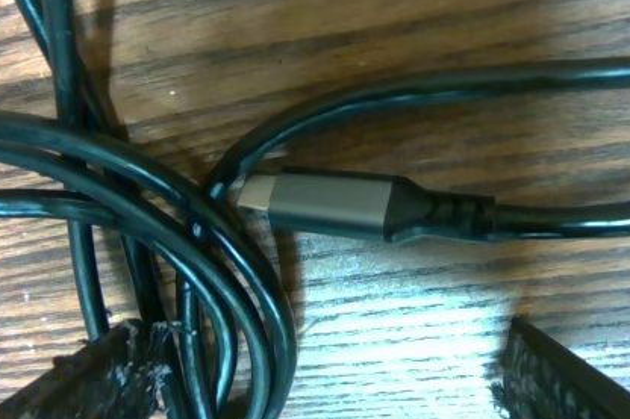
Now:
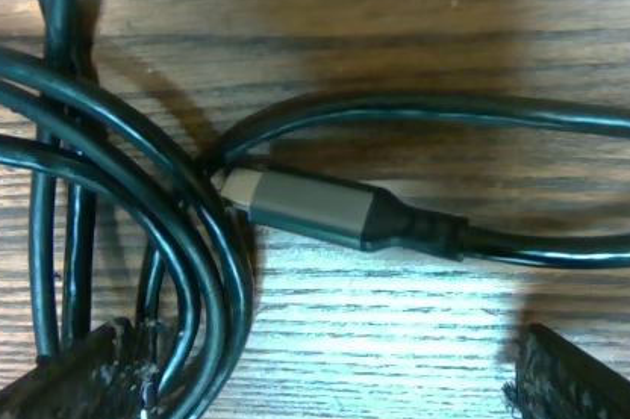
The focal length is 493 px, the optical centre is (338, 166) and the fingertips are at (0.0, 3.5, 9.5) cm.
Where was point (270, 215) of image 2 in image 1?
[289, 218]
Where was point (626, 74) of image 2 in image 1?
out of view
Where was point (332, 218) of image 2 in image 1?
[352, 213]
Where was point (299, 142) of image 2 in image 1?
[321, 143]
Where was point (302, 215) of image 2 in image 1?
[320, 214]
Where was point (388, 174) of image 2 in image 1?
[424, 166]
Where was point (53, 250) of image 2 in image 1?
[100, 286]
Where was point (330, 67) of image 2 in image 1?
[352, 62]
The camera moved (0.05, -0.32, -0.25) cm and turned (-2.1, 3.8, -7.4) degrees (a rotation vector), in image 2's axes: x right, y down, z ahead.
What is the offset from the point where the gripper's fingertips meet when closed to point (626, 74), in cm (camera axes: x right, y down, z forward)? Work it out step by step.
In image 1: out of view, so can't triangulate
Estimated depth ≈ 7.8 cm
Right of the camera = (x − centre x) × depth / focal length = (626 − 338) × 7.8 / 493 = 4.6 cm
Down from the camera = (y − centre y) × depth / focal length = (74 − 166) × 7.8 / 493 = -1.5 cm
From the fingertips = (right, down, depth) − fingertips = (4.6, -1.5, 7.8) − (0.0, 3.5, 9.5) = (4.6, -5.0, -1.7) cm
Between the fingers? no
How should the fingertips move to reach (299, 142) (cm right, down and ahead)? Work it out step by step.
In image 1: (321, 143)
Lens distortion: small
With the camera's turn undone = (321, 143) rotated by (2.1, -3.8, 7.4) degrees = (292, 121)
Disparity in y = 121 − 142 = -21 px
Pixels from centre = 121 − 166 = -45 px
Depth = (focal length × move down − pixels from centre × move ahead) / disparity = (493 × (-0.32) − (-45) × (-0.25)) / (-21) = (-157.76 − 11.25) / (-21) = -169.01 / (-21) = 8.0 cm
Right of the camera = (x − centre x) × depth / focal length = (299 − 338) × 8.0 / 493 = -0.6 cm
Down from the camera = (y − centre y) × depth / focal length = (142 − 166) × 8.0 / 493 = -0.4 cm
From the fingertips = (right, down, depth) − fingertips = (-0.6, -0.4, 8.0) − (0.0, 3.5, 9.5) = (-0.6, -3.9, -1.5) cm
Between the fingers? no
